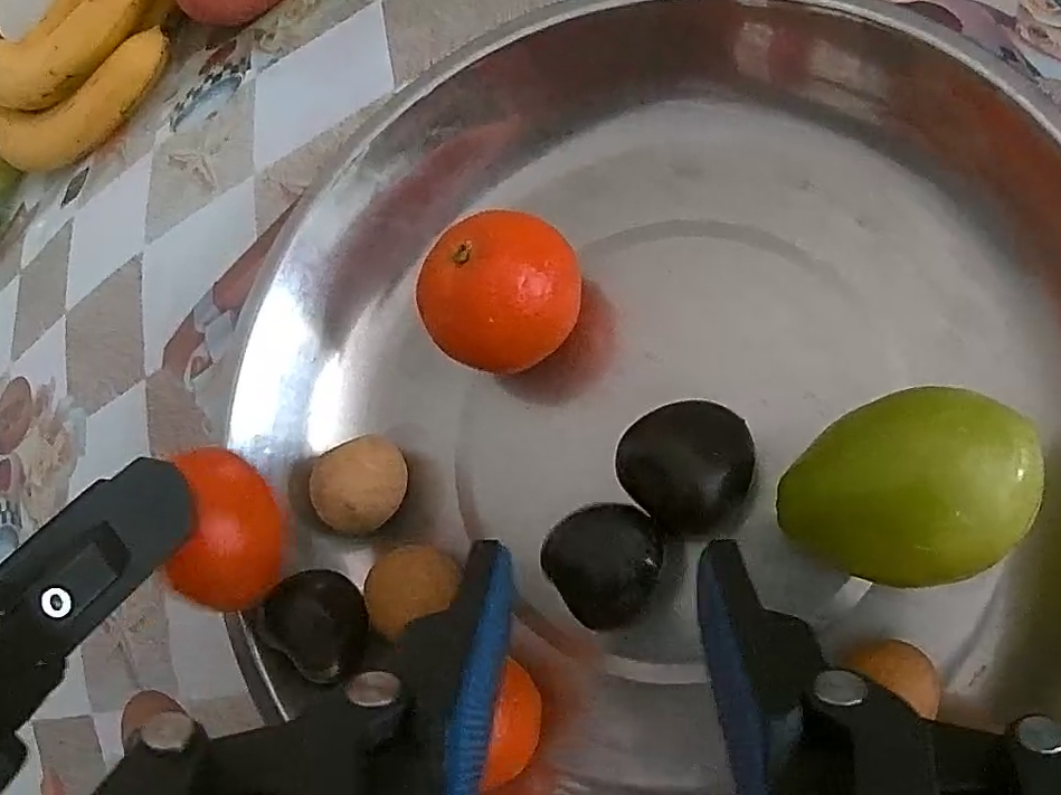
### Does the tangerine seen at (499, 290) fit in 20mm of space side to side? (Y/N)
N

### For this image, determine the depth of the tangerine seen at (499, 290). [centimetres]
about 15.1cm

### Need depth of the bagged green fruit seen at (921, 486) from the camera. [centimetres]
about 11.3cm

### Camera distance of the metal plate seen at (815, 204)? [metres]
about 0.168m

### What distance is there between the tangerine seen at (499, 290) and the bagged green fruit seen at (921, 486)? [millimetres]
about 97mm

